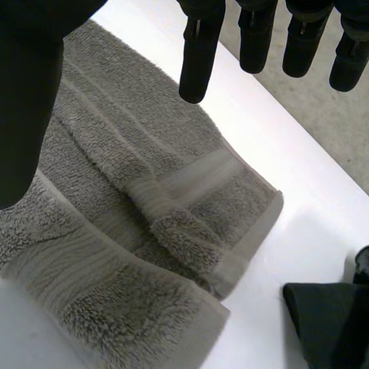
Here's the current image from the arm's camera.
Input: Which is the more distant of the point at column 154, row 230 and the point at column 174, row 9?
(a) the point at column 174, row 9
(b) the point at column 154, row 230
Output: (a)
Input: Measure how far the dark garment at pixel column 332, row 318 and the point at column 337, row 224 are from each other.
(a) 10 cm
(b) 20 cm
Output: (b)
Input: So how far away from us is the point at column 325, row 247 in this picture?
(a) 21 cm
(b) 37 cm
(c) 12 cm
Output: (b)
